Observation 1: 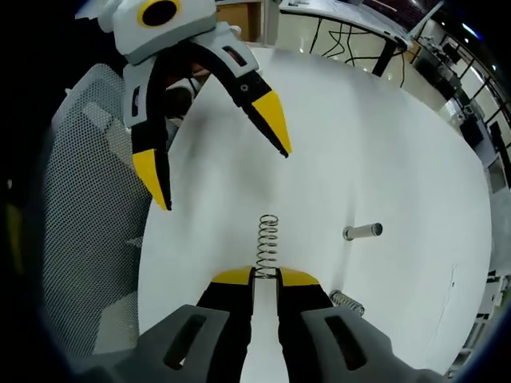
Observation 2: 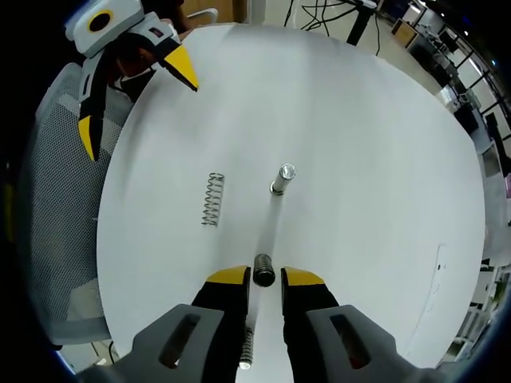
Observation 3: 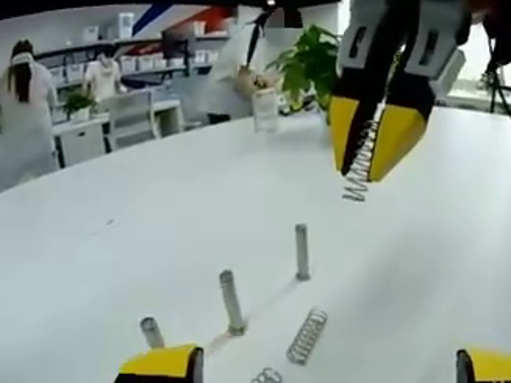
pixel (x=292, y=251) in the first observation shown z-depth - 174 millimetres.
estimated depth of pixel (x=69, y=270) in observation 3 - 380 millimetres.
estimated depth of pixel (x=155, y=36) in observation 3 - 5165 millimetres.
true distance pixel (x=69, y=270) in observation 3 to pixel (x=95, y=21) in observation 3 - 5598 millimetres.
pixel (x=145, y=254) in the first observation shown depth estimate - 171 millimetres.
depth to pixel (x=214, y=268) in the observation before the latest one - 155 millimetres.
